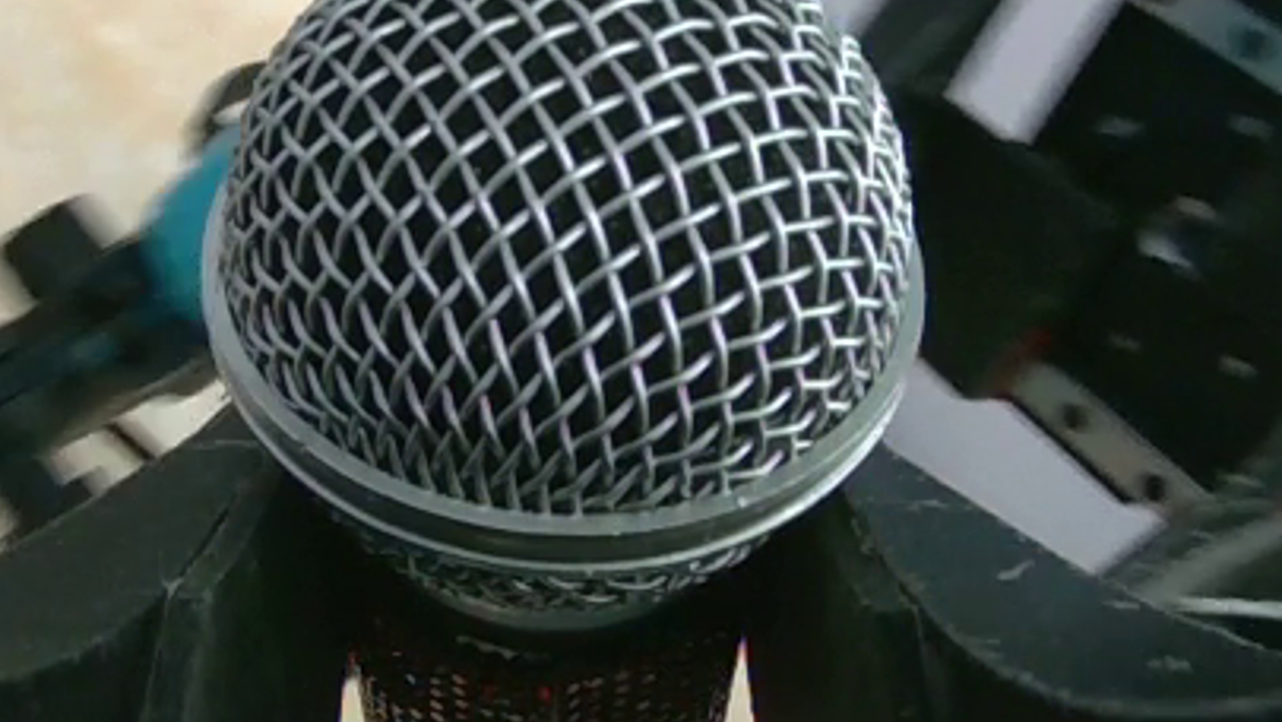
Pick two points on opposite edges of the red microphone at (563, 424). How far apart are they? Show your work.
Actual size ~ 4.3 cm
Endpoints: (248, 424), (884, 424)
Size in the image = 884 - 248 = 636 px
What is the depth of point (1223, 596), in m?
0.209
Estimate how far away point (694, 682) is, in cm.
9.7
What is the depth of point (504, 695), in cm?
11.1
